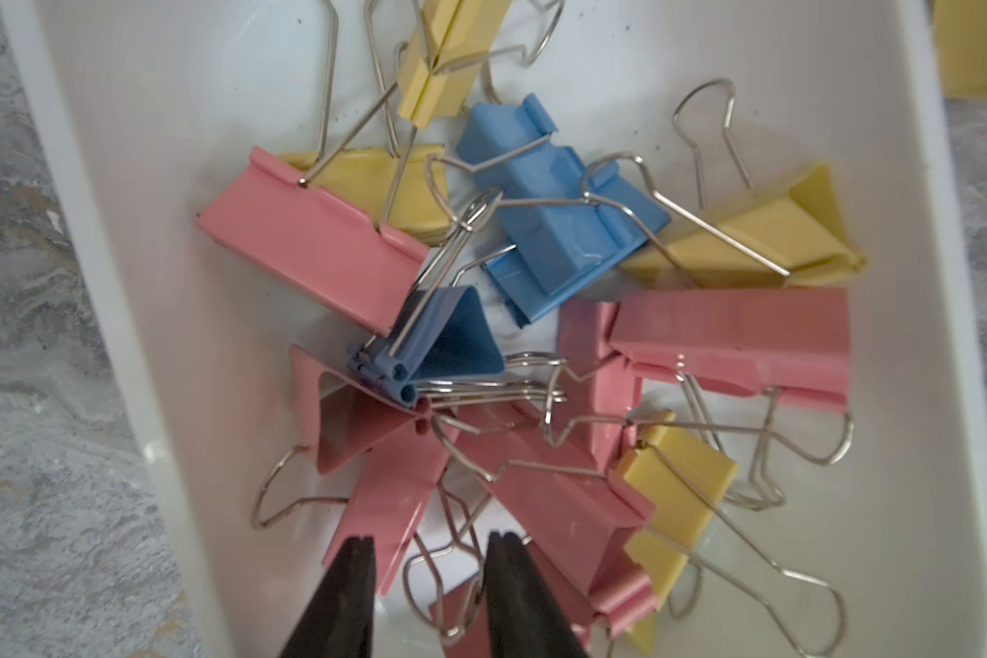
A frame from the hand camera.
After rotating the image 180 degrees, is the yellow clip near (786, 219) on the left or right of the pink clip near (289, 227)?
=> Left
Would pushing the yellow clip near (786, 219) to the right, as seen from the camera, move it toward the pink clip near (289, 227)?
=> No
